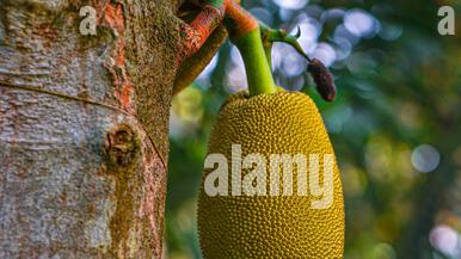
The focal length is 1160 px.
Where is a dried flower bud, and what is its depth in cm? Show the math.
Location: (323, 79)
Endpoints: (313, 59), (332, 100)
Span in the image = √((332 - 313)² + (100 - 59)²) = 45 px
Real span ≈ 6.1 cm
Depth = focal length × real span / span in the image = 1160 × 6.1 / 45 = 157.2 cm
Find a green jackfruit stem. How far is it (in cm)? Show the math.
Location: (256, 63)
Endpoints: (247, 32), (264, 93)
Span in the image = √((264 - 247)² + (93 - 32)²) = 63 px
Real span ≈ 8.2 cm
Depth = focal length × real span / span in the image = 1160 × 8.2 / 63 = 151.0 cm
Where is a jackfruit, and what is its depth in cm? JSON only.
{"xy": [266, 222], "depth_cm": 138.4}
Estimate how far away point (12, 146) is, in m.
1.10
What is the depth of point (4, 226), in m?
1.08
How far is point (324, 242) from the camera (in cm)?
141.0
